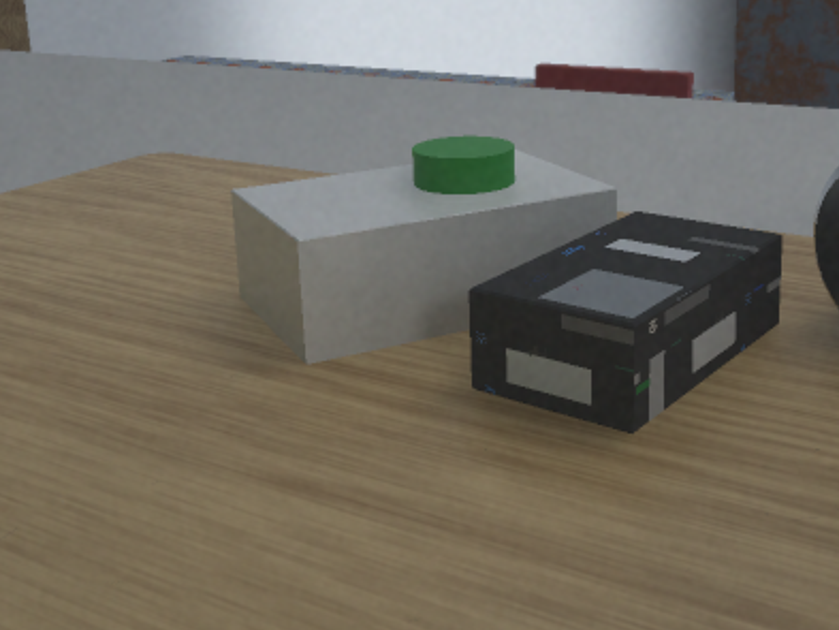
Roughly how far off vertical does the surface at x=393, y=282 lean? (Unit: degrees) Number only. 0
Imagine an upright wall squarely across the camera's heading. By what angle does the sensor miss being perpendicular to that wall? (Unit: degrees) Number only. 69
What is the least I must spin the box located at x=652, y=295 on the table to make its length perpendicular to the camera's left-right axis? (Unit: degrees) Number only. 40
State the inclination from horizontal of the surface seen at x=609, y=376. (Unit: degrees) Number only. 90
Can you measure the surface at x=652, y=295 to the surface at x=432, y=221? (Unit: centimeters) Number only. 8
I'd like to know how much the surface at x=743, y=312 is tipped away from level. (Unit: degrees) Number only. 90
